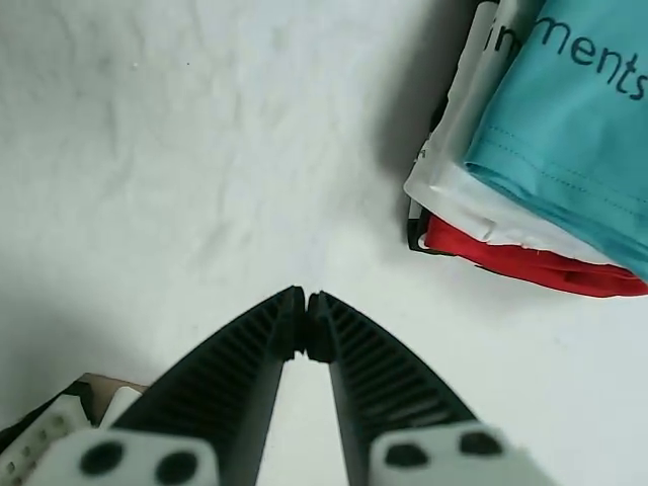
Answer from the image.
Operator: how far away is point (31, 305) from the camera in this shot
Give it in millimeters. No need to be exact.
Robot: approx. 231 millimetres
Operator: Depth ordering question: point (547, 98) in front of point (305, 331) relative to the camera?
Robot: nope
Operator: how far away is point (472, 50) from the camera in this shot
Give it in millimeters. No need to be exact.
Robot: approx. 221 millimetres
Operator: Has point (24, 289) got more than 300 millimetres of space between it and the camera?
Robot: nope
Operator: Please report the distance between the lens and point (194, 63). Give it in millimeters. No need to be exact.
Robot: approx. 230 millimetres
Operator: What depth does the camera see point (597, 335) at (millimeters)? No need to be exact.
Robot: approx. 310 millimetres
